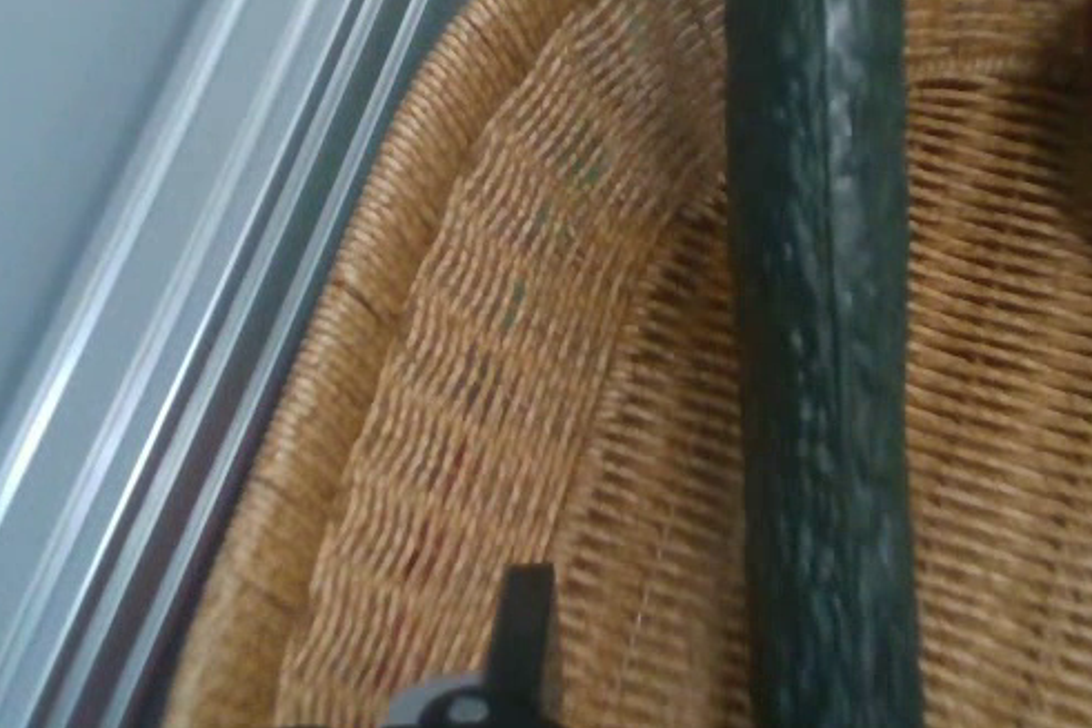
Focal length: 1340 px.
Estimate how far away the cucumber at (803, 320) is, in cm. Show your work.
True size ≈ 3.2 cm
Opposite edges: (741, 322), (905, 319)
Size in the image = √((905 - 741)² + (322 - 319)²) = 164 px
Depth = focal length × true size / size in the image = 1340 × 3.2 / 164 = 26.1 cm
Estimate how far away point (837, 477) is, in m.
0.257
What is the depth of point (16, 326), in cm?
42.3
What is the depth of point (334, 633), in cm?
29.7
